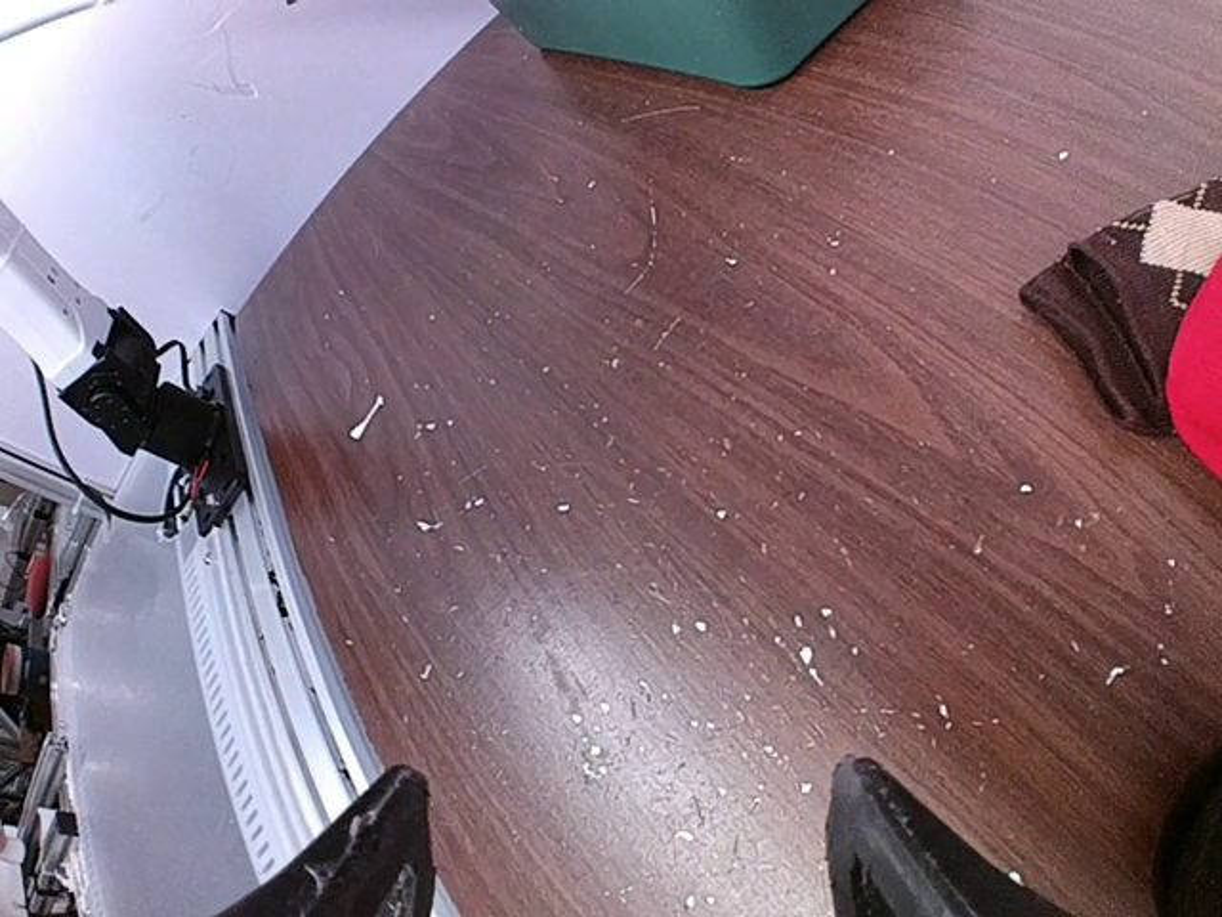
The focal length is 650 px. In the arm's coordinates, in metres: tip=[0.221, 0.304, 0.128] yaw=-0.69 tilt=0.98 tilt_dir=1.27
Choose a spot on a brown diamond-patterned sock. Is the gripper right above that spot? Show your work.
Brown diamond-patterned sock: pixel (1121, 287)
Where the gripper would land: (815, 771)
Error right in the image ≈ 0.136 m
Error up in the image ≈ 0.130 m
Image right, in the arm's axes = (cos(yaw), sin(yaw)) = (cos(-0.69), sin(-0.69)) = (0.771, -0.637)
Image up, in the arm's axes = (-sin(yaw), cos(yaw)) = (0.637, 0.771)
Move = error right × image right + error up × image up = 0.136 × (0.771, -0.637) + 0.130 × (0.637, 0.771) = (0.188, 0.014) m
Goal = tip + move = (0.221, 0.304) + (0.188, 0.014) = (0.409, 0.318) m
Length of the move = √(0.188² + 0.014²) = 0.189 m
Lined up (within 0.02 m)? 0.189 ≥ 0.02, so no
